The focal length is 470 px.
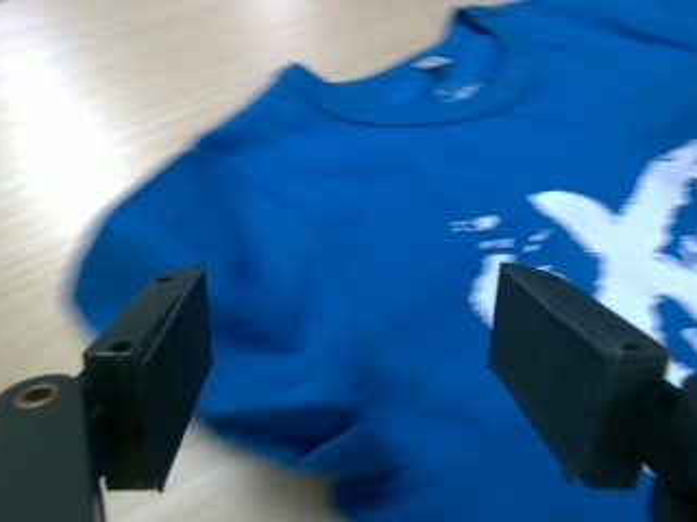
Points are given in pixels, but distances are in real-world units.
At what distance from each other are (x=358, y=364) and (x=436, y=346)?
0.088 feet

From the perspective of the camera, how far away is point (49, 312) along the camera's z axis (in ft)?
0.552

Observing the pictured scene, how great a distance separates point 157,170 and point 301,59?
123mm

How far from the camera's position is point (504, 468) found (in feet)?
0.443

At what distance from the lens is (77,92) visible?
259 mm

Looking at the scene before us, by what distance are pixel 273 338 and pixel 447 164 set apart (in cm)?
11.2

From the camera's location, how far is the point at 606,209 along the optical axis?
0.196 m

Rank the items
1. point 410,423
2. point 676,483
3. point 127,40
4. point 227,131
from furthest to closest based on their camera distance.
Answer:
point 127,40 > point 227,131 > point 410,423 > point 676,483

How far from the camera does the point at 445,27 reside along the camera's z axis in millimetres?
298

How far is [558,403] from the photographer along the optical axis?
0.267ft

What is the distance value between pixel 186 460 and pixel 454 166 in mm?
159

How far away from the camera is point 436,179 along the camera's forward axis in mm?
209

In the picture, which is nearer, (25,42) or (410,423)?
(410,423)

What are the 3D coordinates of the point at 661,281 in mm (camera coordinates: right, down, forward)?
(110, 7, 174)

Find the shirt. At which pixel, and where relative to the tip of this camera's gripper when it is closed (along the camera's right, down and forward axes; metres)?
[375, 196], offset (0.010, -0.035, 0.090)

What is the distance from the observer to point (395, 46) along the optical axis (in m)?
0.284

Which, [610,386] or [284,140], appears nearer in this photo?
[610,386]

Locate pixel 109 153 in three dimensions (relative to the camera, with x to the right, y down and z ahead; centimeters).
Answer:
(-11.8, -5.3, 22.5)
